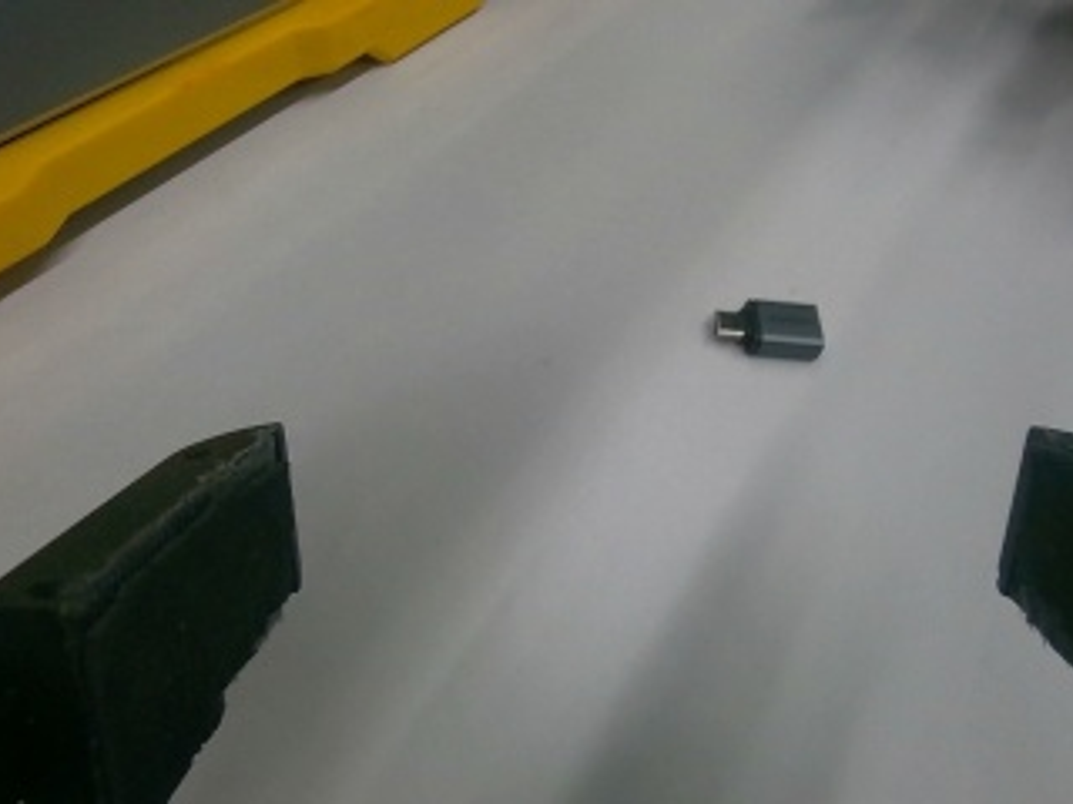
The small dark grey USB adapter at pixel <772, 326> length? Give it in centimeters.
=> close to 2.7 cm
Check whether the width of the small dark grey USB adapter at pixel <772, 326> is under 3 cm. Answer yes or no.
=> Yes.
